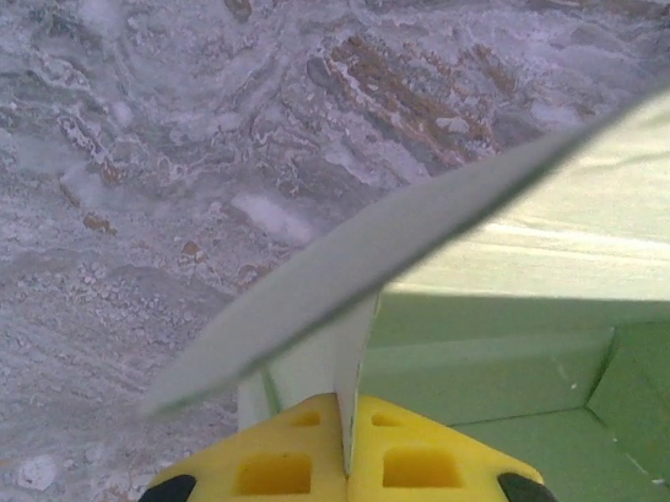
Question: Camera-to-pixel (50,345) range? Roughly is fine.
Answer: 16 cm.

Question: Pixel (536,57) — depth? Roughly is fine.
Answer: 25 cm.

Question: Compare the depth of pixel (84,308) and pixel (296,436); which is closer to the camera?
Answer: Pixel (296,436).

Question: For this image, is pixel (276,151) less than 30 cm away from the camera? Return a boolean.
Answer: True

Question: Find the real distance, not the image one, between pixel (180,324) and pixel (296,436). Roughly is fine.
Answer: 11 cm.

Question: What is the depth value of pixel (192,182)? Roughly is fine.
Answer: 19 cm.

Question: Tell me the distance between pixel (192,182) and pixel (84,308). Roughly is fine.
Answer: 6 cm.

